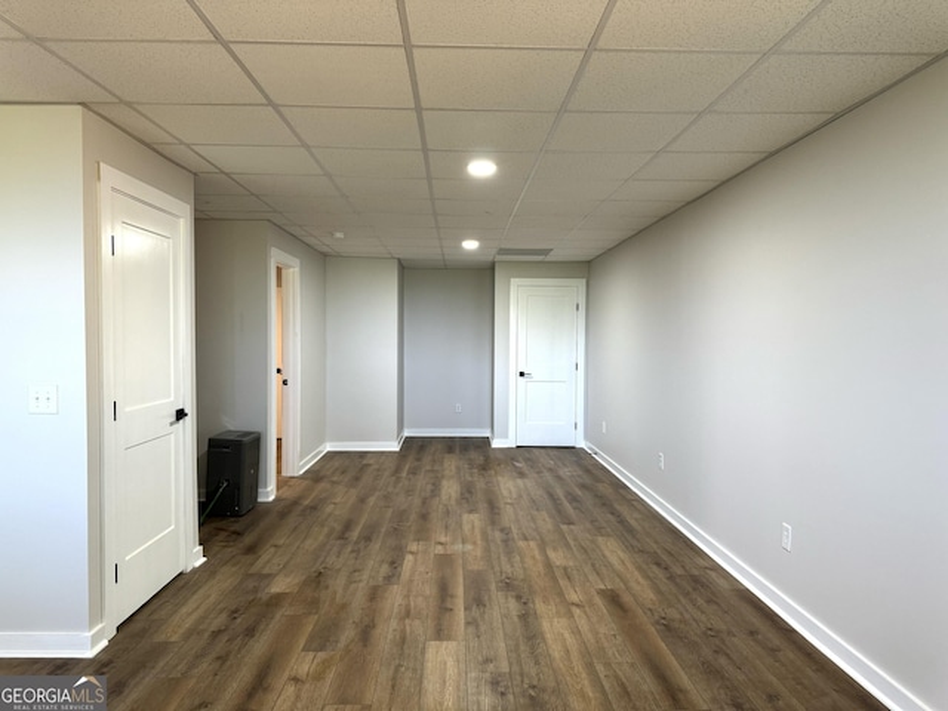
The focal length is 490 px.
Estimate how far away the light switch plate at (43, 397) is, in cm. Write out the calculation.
Edge pixels: (43, 383), (43, 415)
True size: about 13.7 cm
Size in the image = 415 - 383 = 32 px
Distance from the camera = focal length * true size / size in the image = 490 * 13.7 / 32 = 209.8 cm
